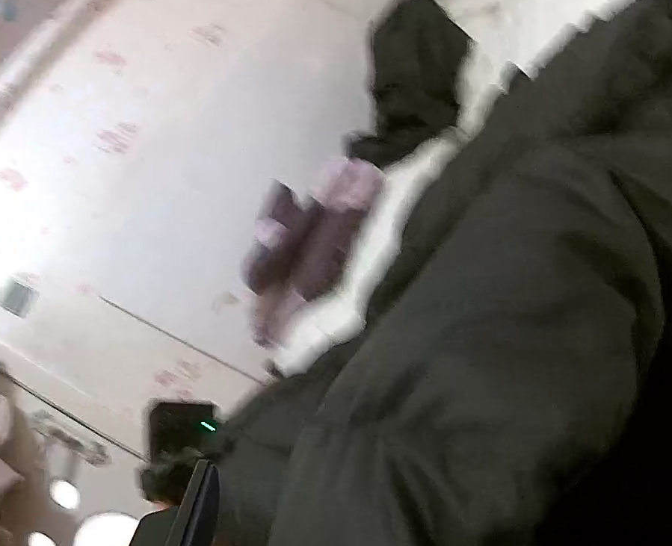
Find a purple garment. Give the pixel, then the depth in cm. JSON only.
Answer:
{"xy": [312, 231], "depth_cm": 89.8}

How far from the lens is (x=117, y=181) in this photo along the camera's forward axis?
4.143 ft

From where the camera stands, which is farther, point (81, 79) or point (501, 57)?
point (81, 79)

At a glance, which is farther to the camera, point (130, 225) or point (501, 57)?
point (130, 225)

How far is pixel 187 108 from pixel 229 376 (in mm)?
851

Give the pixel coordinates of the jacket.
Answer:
(551, 335)

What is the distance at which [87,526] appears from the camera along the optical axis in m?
1.005

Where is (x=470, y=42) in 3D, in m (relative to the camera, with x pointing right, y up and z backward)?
(0.345, 0.590, -1.026)

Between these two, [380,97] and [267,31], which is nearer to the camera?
[380,97]

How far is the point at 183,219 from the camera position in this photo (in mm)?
1276

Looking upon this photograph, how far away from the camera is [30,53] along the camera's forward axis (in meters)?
1.287

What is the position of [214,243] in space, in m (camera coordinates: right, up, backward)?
(-0.341, 0.088, -1.278)

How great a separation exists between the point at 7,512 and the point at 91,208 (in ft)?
3.123

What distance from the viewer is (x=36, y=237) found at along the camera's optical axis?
1172 millimetres

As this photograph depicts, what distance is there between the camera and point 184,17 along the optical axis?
56.90 inches

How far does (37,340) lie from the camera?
3.634 feet

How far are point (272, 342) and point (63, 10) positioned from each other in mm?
1547

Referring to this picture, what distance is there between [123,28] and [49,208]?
739mm

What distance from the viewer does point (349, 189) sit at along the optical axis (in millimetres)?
930
